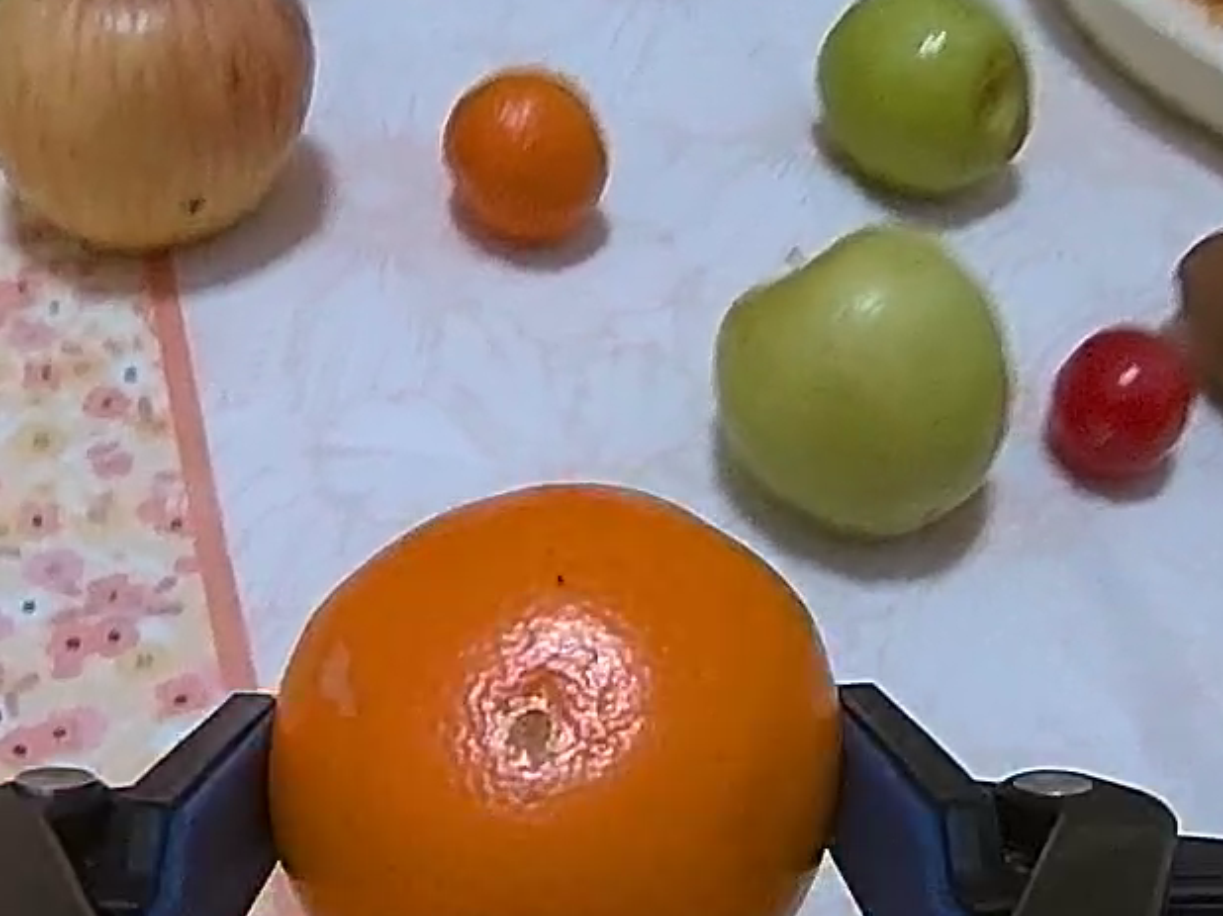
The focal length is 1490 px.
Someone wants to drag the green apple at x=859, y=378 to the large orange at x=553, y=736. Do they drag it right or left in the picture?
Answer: Left.
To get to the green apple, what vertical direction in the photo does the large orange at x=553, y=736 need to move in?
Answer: Up.
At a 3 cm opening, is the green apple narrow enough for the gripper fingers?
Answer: No.
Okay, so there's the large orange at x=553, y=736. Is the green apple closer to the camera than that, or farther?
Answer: Farther.
